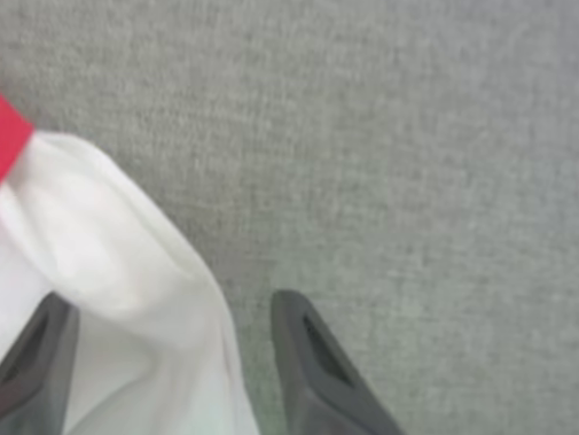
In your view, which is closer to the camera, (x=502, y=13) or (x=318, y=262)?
(x=318, y=262)

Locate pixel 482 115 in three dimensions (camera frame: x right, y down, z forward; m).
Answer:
(0.045, -0.024, 0.149)

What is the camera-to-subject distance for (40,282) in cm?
9.5

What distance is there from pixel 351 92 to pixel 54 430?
0.10 m

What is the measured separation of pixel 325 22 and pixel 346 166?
0.110ft

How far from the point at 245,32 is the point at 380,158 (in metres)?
0.04

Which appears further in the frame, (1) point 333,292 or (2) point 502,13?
(2) point 502,13

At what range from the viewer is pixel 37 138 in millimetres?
95

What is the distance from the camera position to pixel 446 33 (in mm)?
149

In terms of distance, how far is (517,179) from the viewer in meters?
0.15

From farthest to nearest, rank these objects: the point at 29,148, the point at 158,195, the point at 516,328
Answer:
1. the point at 516,328
2. the point at 158,195
3. the point at 29,148

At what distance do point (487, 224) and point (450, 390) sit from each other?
40mm

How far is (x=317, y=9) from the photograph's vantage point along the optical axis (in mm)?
136

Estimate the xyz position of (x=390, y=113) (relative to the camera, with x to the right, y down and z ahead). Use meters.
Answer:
(0.022, -0.024, 0.139)

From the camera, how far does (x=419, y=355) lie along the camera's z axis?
0.434 ft

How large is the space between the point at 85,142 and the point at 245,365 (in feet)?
0.18

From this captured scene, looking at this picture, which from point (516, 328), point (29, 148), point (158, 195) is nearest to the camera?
point (29, 148)

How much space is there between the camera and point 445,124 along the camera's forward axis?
0.474 ft

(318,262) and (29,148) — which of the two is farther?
(318,262)

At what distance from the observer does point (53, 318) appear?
0.294 ft

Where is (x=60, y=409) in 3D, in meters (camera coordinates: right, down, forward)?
(-0.036, 0.031, 0.083)

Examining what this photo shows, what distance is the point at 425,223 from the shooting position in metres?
0.14

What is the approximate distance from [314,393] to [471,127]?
87mm
